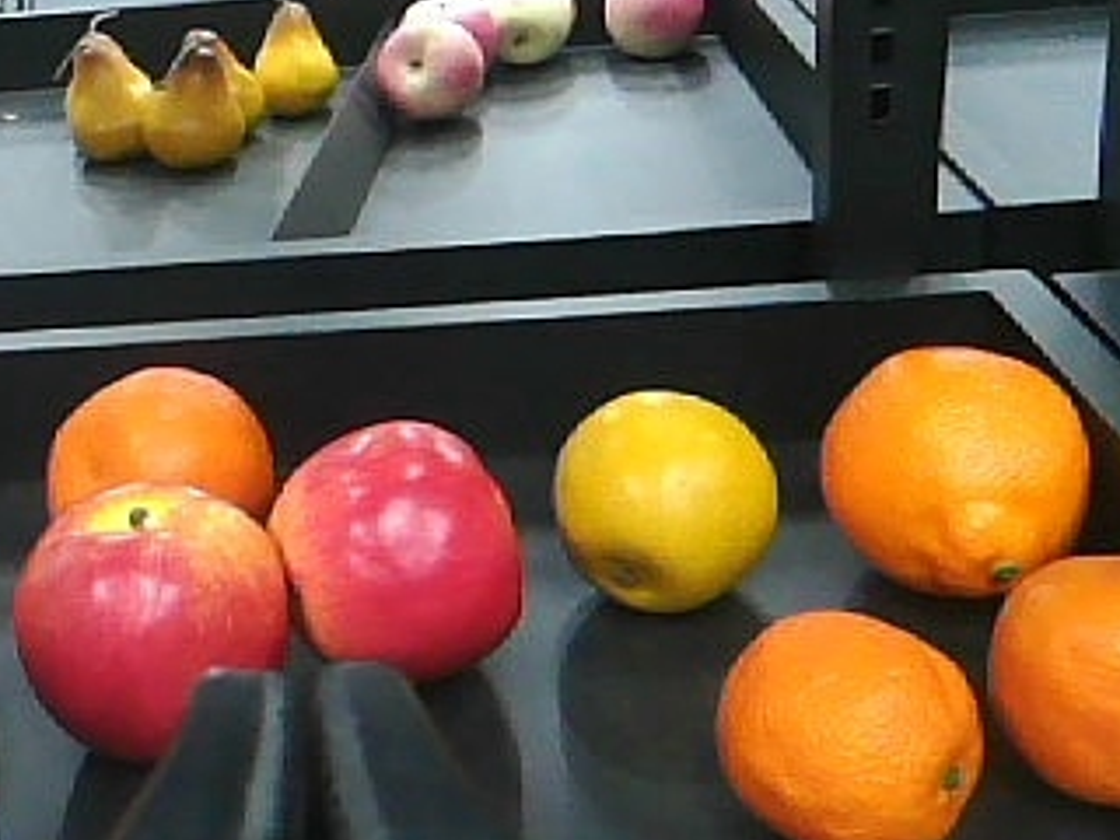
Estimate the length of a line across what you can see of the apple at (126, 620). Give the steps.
Real size: about 9.4 cm
Edges: (36, 688), (258, 523)
Size in pixels = sqrt((258 - 36)^2 + (688 - 523)^2) = 277 px
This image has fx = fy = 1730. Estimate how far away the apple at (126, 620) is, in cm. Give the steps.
Depth = focal length * real size / size in pixels = 1730 * 9.4 / 277 = 58.7 cm
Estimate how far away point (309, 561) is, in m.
0.611
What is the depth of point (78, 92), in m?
1.352
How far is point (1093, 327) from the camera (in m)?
0.730
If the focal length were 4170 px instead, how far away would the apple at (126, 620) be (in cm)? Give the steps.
Depth = focal length * real size / size in pixels = 4170 * 9.4 / 277 = 141.5 cm
